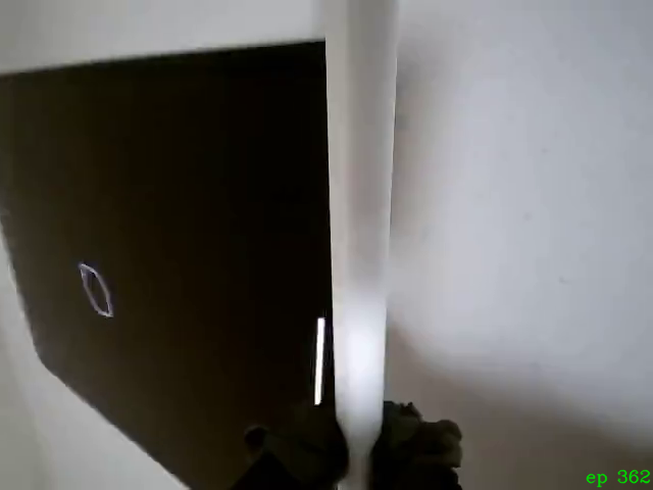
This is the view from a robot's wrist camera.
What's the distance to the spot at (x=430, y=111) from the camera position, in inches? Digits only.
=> 4.0
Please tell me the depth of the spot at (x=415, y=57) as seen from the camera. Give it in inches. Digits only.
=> 3.9
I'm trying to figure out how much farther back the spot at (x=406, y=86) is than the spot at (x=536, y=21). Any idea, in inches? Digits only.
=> 0.8
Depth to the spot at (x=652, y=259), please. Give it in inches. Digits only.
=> 3.3
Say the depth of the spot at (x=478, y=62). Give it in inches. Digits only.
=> 3.6
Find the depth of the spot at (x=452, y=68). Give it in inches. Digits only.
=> 3.7
